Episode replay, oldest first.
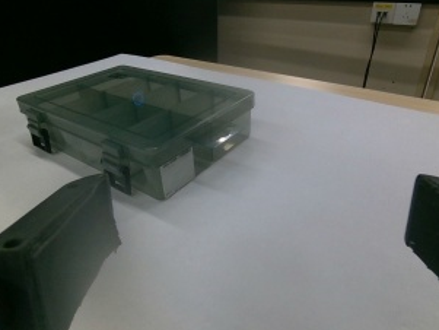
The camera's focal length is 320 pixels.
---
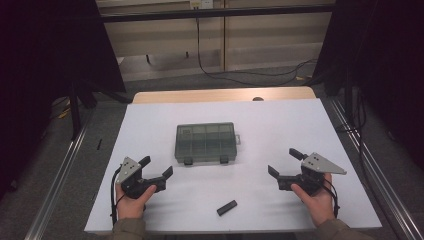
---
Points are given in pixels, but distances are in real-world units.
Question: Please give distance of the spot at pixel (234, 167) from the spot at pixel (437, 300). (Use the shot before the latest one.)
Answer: Roughly 6.6 inches in a straight line.

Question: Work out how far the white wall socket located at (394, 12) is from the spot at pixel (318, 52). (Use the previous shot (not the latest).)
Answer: Looks like 13.6 inches.

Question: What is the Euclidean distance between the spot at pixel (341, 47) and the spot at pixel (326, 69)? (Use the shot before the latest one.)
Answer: Roughly 4.8 inches.

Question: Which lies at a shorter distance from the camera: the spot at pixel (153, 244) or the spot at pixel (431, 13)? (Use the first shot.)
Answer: Pretty sure it's the spot at pixel (153, 244).

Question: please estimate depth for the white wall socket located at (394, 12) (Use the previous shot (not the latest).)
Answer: Maybe 47.6 inches.

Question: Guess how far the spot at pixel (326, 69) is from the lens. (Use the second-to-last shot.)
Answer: Around 58.5 inches.

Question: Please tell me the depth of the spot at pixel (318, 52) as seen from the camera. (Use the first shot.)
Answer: About 57.7 inches from the camera.

